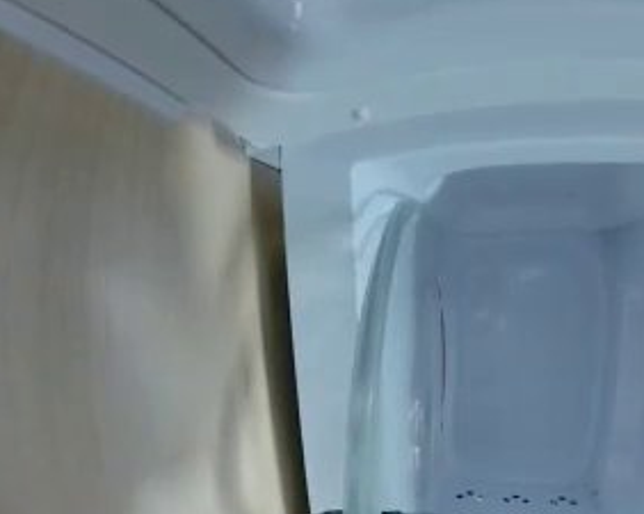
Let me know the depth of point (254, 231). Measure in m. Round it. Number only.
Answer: 0.15
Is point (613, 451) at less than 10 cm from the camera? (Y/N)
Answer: N.
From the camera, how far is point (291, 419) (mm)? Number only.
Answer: 153
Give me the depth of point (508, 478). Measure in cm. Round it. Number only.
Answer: 29
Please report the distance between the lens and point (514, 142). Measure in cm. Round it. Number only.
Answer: 10
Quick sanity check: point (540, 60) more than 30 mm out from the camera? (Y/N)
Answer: Y.
